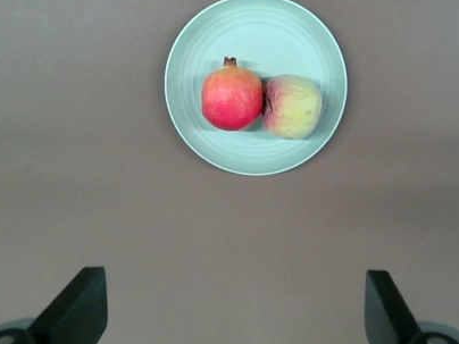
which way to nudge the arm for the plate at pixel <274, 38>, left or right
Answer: My answer: right.
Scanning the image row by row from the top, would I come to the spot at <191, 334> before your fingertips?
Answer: No.
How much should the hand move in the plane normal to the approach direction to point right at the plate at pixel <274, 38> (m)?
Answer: Shift 0.022 meters right and 0.116 meters up.
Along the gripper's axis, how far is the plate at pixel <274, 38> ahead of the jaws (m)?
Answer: Approx. 0.405 meters.
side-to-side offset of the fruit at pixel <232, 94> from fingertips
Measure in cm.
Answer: Close to 2.7 centimeters left.
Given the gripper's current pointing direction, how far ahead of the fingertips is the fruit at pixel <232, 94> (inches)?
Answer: Roughly 13.6 inches.
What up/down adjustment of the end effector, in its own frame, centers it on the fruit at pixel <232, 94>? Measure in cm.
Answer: It's 4.9 centimeters up.
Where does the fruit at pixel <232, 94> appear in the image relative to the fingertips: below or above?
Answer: The fruit at pixel <232, 94> appears above the fingertips in the image.
